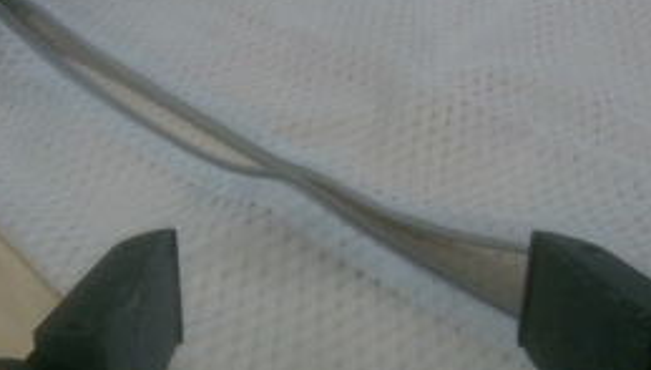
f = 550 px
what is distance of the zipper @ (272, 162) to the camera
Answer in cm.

21.7 cm.

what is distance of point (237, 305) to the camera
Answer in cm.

17.6 cm.

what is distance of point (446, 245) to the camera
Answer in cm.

19.1 cm.

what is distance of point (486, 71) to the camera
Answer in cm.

25.6 cm.

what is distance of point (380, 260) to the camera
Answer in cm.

18.4 cm.

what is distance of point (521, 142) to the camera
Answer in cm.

22.7 cm.

